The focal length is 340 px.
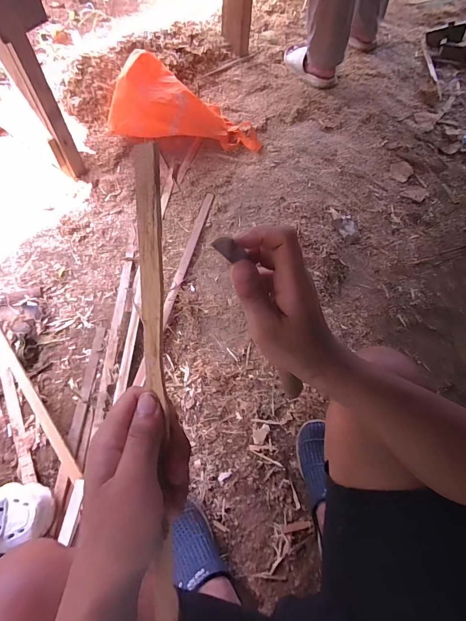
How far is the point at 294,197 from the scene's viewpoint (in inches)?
41.43

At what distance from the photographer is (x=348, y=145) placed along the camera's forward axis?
1.176 metres

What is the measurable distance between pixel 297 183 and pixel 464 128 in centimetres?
70.6

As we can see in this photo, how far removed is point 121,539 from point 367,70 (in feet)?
5.675

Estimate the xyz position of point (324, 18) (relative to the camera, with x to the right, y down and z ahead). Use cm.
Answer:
(31.8, -101.3, 110.8)

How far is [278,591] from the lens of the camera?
24.69 inches

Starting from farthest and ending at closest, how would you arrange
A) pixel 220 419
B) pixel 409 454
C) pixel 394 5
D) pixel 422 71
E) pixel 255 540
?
pixel 394 5, pixel 422 71, pixel 220 419, pixel 255 540, pixel 409 454

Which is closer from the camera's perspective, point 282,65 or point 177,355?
point 177,355

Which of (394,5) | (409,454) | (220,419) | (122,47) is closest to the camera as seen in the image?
(409,454)

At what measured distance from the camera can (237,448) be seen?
2.404 feet

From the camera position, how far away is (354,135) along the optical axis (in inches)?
47.22

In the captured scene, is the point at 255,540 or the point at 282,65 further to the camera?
the point at 282,65

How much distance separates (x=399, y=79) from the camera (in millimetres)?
1309

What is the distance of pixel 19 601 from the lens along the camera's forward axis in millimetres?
290

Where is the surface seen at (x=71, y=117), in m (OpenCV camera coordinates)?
(-0.519, -0.623, 1.068)

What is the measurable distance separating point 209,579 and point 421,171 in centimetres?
126.3

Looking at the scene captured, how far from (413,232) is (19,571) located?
1120 mm

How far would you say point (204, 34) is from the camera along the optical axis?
1300 millimetres

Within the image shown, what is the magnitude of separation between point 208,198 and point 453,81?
1169mm

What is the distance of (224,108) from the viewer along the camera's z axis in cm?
126.8

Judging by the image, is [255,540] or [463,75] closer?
[255,540]

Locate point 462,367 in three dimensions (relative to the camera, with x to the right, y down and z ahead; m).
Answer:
(0.580, 0.141, 0.843)

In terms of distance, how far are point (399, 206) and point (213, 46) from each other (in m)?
0.995
